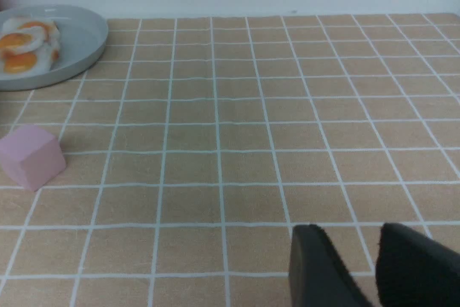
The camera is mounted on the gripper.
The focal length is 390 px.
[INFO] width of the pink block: 52 millimetres
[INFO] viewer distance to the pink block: 293 millimetres
